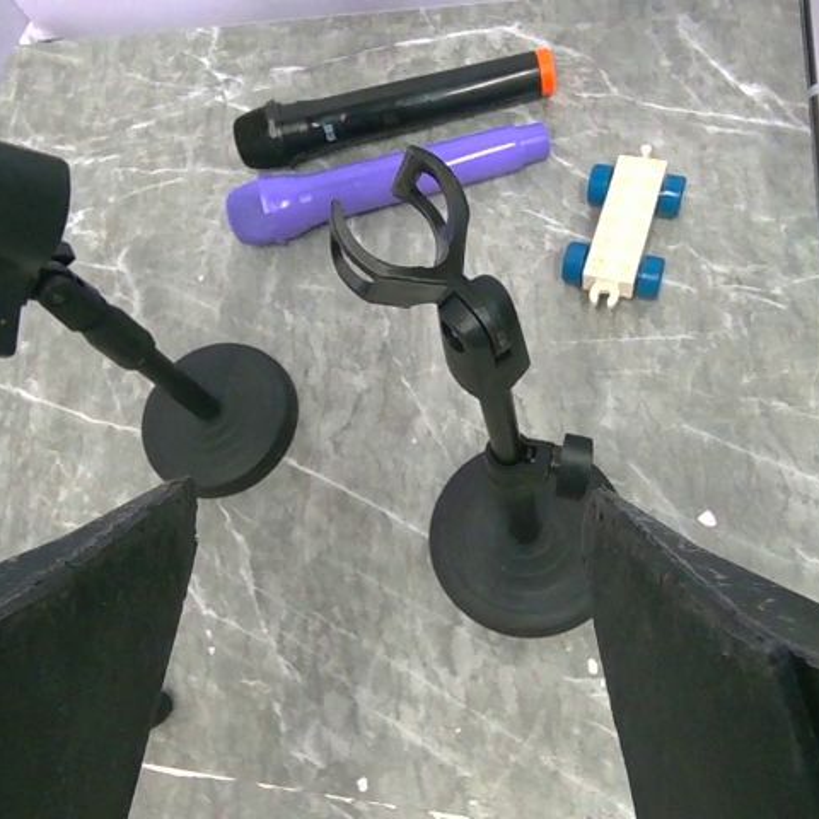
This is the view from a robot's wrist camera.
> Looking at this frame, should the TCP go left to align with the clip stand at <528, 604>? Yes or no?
No.
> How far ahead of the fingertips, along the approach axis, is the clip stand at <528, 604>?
Still 9.7 centimetres.
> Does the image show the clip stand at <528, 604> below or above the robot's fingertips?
In the image, the clip stand at <528, 604> is below the robot's fingertips.
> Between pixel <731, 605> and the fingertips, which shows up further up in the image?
The fingertips are further up in the image.
